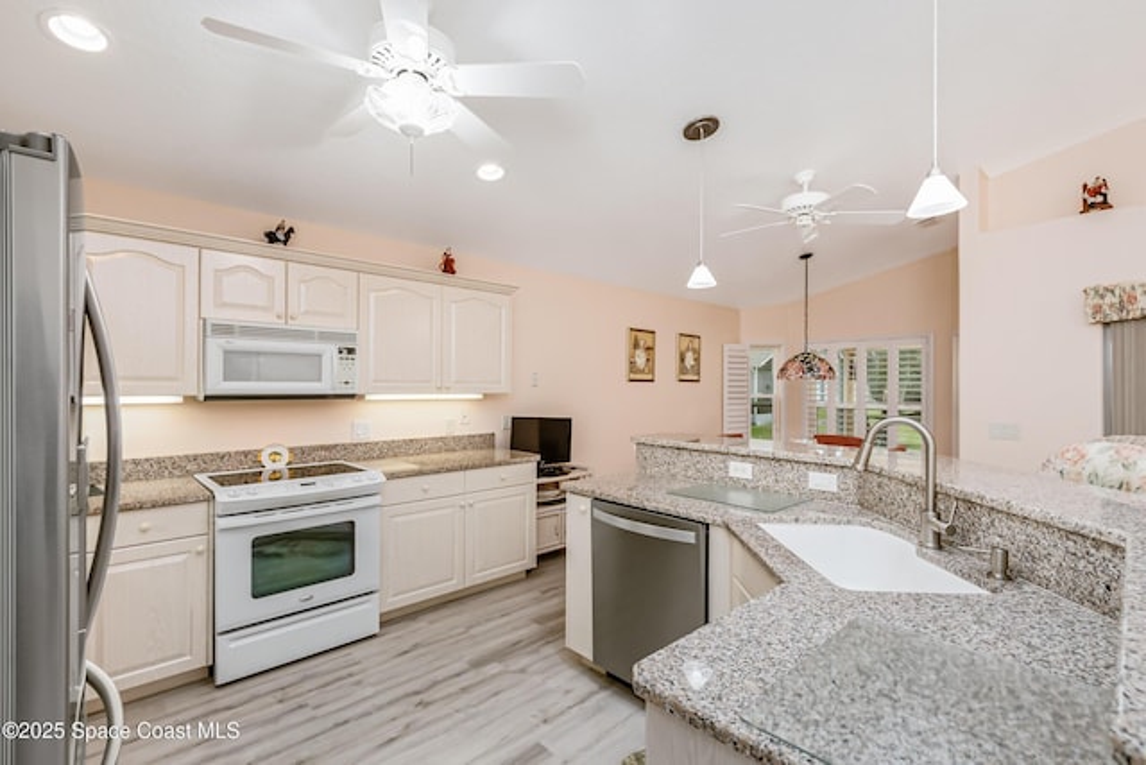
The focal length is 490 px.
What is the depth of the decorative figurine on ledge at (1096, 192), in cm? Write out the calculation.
Endpoints: (1098, 176), (1097, 211)
True size: about 20.8 cm
Apparent size = sqrt((1098 - 1097)^2 + (211 - 176)^2) = 35 px
Distance from the camera = focal length * true size / apparent size = 490 * 20.8 / 35 = 291.2 cm
